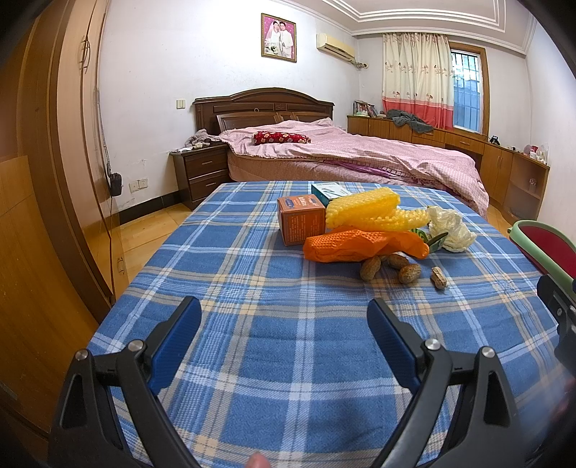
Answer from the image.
Q1. How far would I have to move to get from the point at (353, 53) to the point at (414, 83) in a straight line, in meters? Use a full sentence.
A1. From the point at (353, 53) to the point at (414, 83) it is 1.12 m.

Q2. which is deeper the point at (157, 363) or the point at (414, 83)
Use a full sentence.
A2. Given the point at (157, 363) and the point at (414, 83), the farther one from the lens is the point at (414, 83).

Q3. What's the z-distance of the point at (199, 163) from the camera, in meters? Use a full sentence.
A3. By my estimate, the point at (199, 163) is 1.64 m from the camera.

Q4. Camera-to-point at (361, 131) range, in meters? Use a full sentence.
A4. The point at (361, 131) lies at roughly 3.20 m from the camera.

